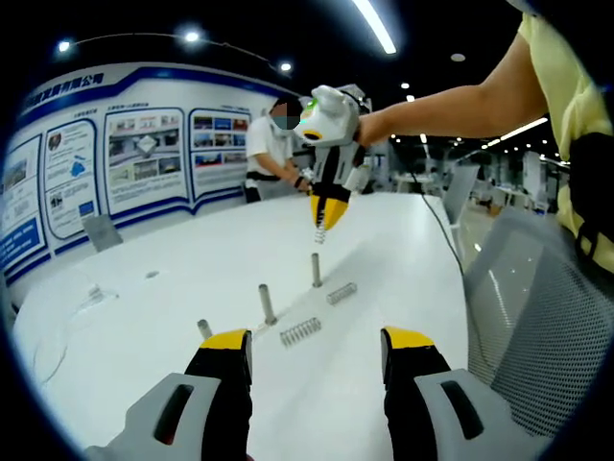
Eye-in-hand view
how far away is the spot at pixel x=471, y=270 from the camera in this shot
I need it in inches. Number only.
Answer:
11.3
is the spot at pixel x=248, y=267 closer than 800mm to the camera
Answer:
Yep.
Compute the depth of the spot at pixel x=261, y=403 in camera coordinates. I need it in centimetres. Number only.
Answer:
13.4
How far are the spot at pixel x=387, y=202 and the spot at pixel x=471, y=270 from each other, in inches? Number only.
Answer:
34.0
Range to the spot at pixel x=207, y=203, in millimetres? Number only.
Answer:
2101
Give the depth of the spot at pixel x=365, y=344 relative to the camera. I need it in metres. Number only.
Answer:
0.204
